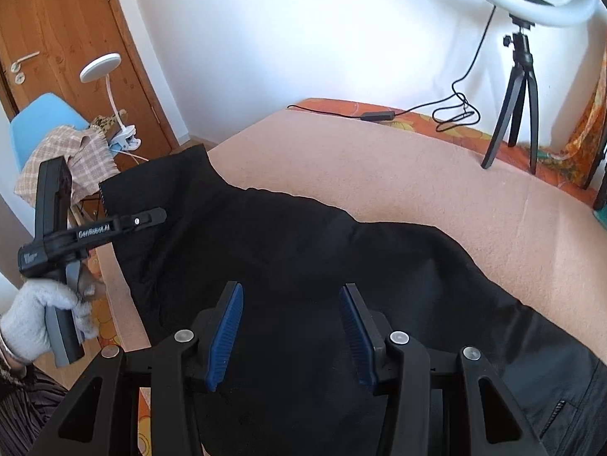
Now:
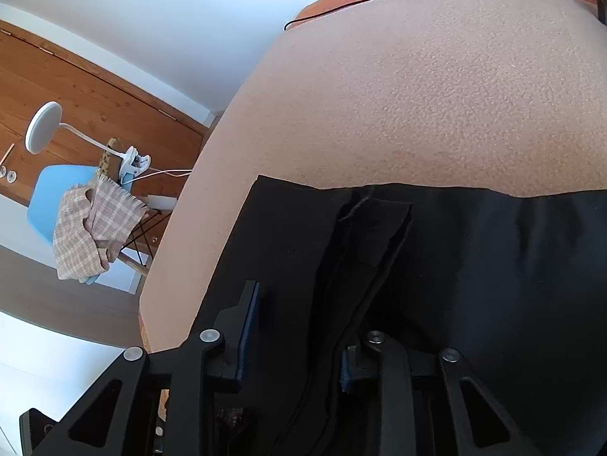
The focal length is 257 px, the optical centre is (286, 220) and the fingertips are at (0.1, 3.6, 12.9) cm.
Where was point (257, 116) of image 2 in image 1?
[247, 154]
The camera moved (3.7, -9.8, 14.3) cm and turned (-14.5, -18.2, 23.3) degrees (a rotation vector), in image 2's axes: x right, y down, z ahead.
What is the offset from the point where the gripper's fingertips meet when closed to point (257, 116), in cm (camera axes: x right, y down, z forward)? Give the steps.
Match in image 1: (247, 154)
Lens distortion: small
Without the rotation = (247, 154) rotated by (14.5, 18.2, -23.3) degrees = (289, 88)
Disparity in x = 289 - 257 = 32 px
Pixels from centre = 289 - 286 = 3 px
Depth = (focal length · move right - pixels from centre · move ahead) / disparity = (257 · 3.7 - 3 · 14.3) / 32 = (950.9 - 42.9) / 32 = 908 / 32 = 28.4 cm
Right of the camera ≈ -3.5 cm
Down from the camera ≈ -12.3 cm
Offset = (right, down, depth) - fingertips = (-3.5, -12.3, 28.4) - (0.1, 3.6, 12.9) = (-3.6, -15.9, 15.5) cm
Between the fingers? no
